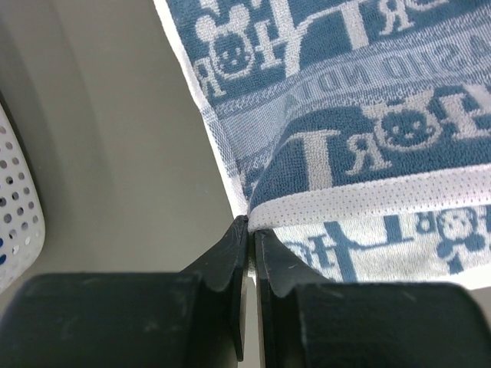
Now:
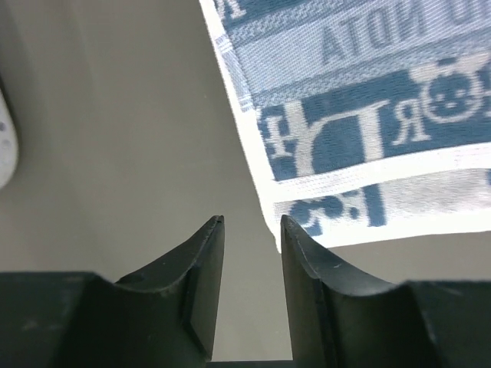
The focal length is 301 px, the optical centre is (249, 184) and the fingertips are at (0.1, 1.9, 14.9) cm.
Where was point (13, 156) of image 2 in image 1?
[42, 229]
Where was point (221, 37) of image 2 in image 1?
[207, 109]
